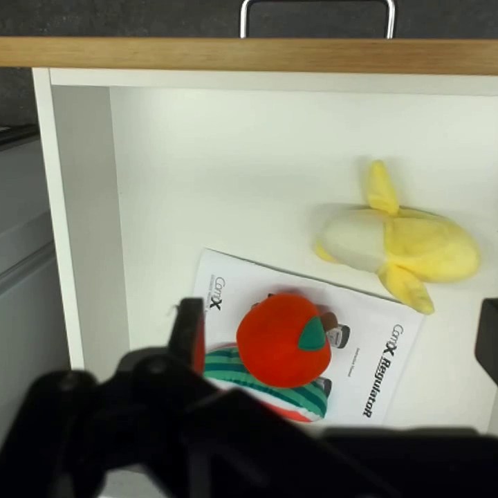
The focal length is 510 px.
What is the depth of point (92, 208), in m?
0.450
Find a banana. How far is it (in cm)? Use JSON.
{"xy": [433, 245], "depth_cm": 38.4}
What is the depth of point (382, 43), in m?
0.288
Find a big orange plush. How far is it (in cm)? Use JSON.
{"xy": [283, 339], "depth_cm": 41.6}
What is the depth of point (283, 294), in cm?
49.0
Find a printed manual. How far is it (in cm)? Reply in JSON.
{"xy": [376, 367], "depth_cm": 49.8}
